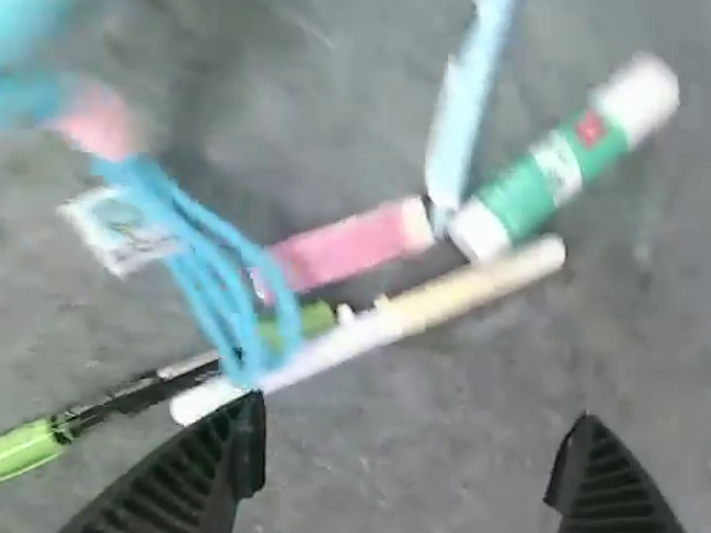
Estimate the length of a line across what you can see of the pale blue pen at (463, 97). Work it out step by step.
True size ~ 1.7 cm
Edges: (439, 91), (488, 104)
Apparent size = sqrt((488 - 439)**2 + (104 - 91)**2) = 51 px
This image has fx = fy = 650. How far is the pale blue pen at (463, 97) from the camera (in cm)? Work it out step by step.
Depth = focal length * true size / apparent size = 650 * 1.7 / 51 = 21.7 cm
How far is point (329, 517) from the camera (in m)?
0.236
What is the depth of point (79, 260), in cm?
21.6
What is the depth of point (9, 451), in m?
0.216
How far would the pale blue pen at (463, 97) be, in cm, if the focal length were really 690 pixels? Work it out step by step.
Depth = focal length * true size / apparent size = 690 * 1.7 / 51 = 23.0 cm
